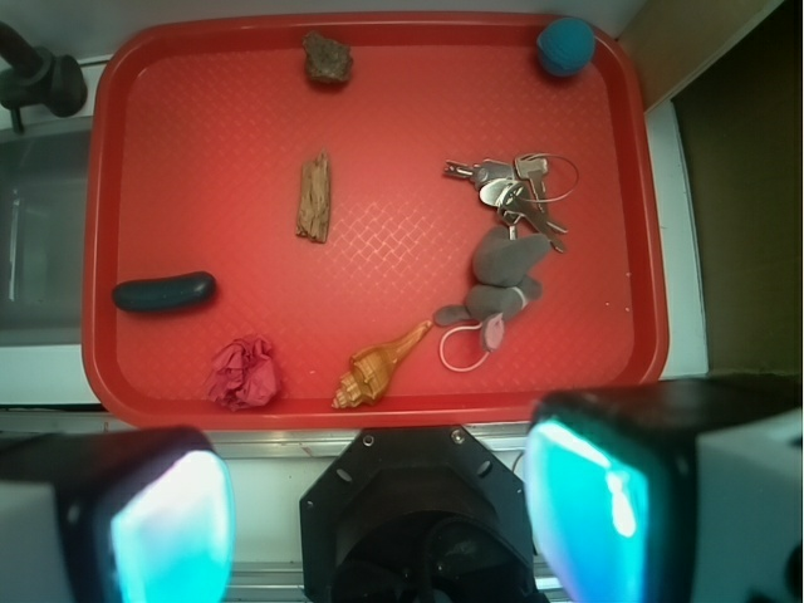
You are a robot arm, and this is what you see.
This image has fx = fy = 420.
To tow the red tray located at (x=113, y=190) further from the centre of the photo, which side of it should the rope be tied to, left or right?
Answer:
Left
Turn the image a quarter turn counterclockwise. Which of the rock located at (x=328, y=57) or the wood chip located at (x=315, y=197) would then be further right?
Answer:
The wood chip
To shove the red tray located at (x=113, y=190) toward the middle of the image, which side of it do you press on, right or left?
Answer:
Left
